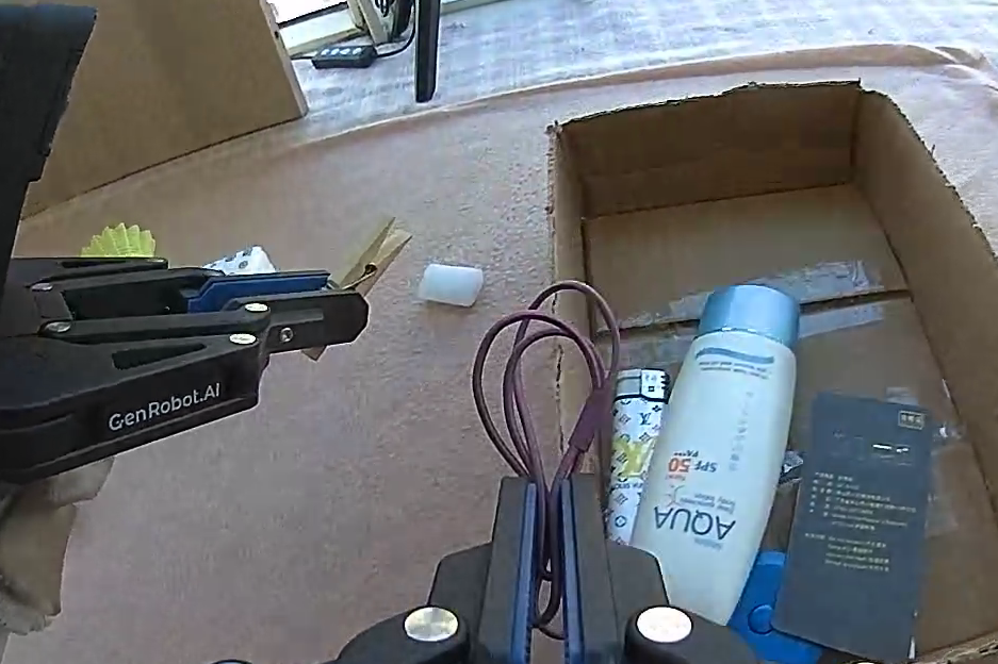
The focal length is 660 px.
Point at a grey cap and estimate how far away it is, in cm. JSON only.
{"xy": [758, 310], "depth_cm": 25.8}
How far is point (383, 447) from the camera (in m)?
0.29
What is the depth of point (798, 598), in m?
0.20
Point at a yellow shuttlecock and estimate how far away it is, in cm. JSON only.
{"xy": [119, 243], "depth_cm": 37.6}
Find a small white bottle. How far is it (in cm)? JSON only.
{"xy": [717, 453], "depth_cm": 21.7}
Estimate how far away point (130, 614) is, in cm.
25.9
